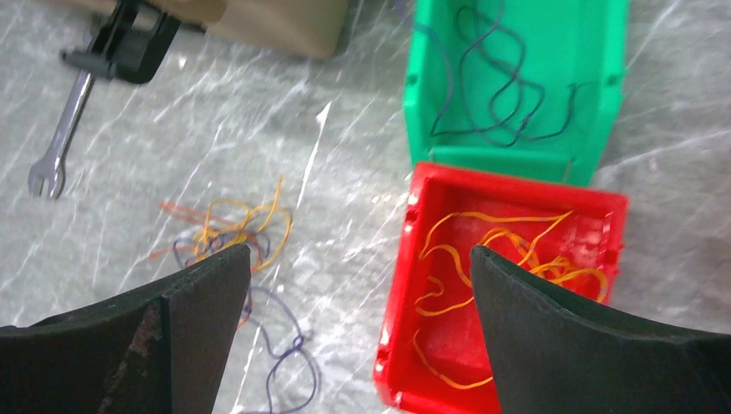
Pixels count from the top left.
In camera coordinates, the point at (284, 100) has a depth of 13.9 inches.
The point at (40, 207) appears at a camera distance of 17.4 inches.
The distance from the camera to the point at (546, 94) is 11.1 inches.
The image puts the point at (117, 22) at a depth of 9.5 inches.
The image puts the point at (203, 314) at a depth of 4.3 inches.
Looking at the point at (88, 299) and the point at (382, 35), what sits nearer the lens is the point at (382, 35).
